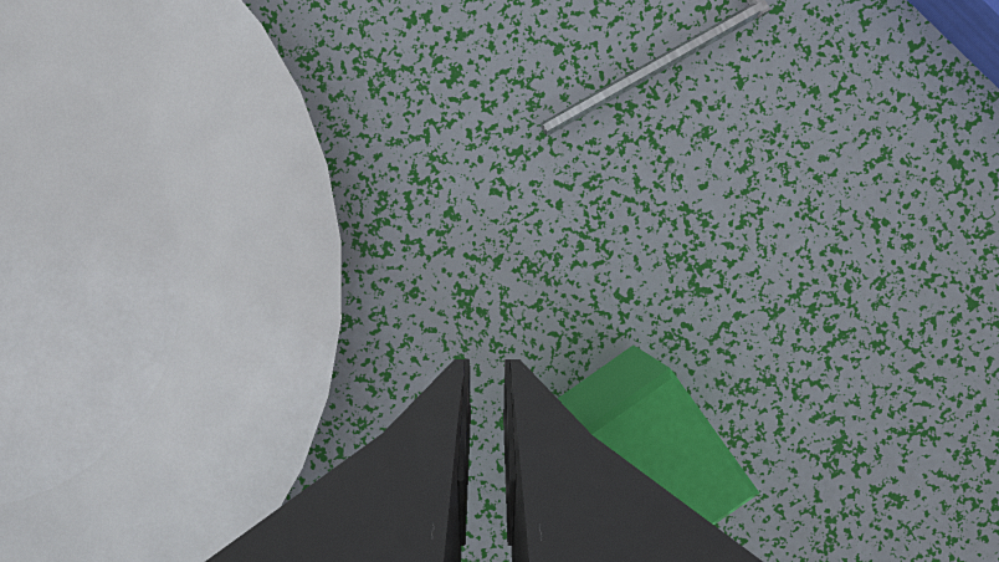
Question: Move the end effector until it points at the block at (660, 433) — how far in each direction, sideways and vertical?
(A) left 3.8 cm, down 0.6 cm
(B) right 3.8 cm, down 0.6 cm
Answer: (B)

Question: Move the end effector until it points at the hex key at (670, 56) — how far in each direction, sideways and vertical?
(A) right 4.9 cm, down 6.1 cm
(B) right 4.9 cm, up 6.1 cm
(C) left 4.9 cm, up 6.1 cm
(D) left 4.9 cm, down 6.1 cm
Answer: (B)

Question: Move the end effector until it points at the point at (995, 488) — how far in each direction, sideways and vertical?
(A) left 14.1 cm, up 4.4 cm
(B) right 14.1 cm, down 4.4 cm
(C) left 14.1 cm, down 4.4 cm
(D) right 14.1 cm, up 4.4 cm
Answer: (B)

Question: Move the end effector until it points at the point at (959, 62) — how far in each direction, sideways and vertical?
(A) left 12.9 cm, up 5.9 cm
(B) right 12.9 cm, down 5.9 cm
(C) right 12.9 cm, up 5.9 cm
(D) left 12.9 cm, down 5.9 cm
Answer: (C)

Question: Move the end effector until it points at the point at (951, 139) — how far in each direction, sideways and vertical?
(A) left 12.7 cm, up 4.1 cm
(B) left 12.7 cm, down 4.1 cm
(C) right 12.7 cm, up 4.1 cm
(D) right 12.7 cm, down 4.1 cm
Answer: (C)

Question: What is the remaining forward travel for the fingers to reach the hex key at (670, 56)?
(A) 10.1 cm
(B) 25.2 cm
(C) 15.9 cm
(D) 6.4 cm
Answer: (D)

Question: How much reach is still needed along the approach axis to get level with the point at (959, 62)?
(A) 6.6 cm
(B) 9.8 cm
Answer: (A)

Question: Depth estimate for the point at (995, 488), please.
(A) 14.7 cm
(B) 29.4 cm
(C) 59.0 cm
(D) 118.2 cm
Answer: (A)

